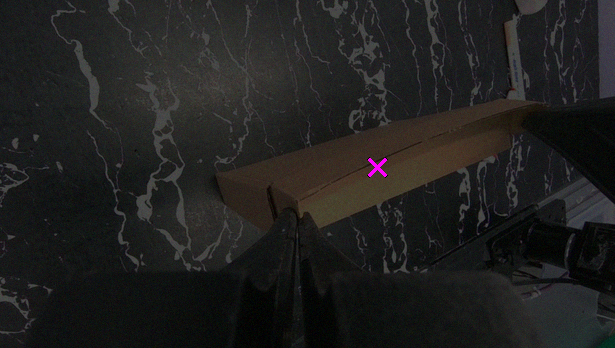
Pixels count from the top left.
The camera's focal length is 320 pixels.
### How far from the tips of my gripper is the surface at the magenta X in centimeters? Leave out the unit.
5.9

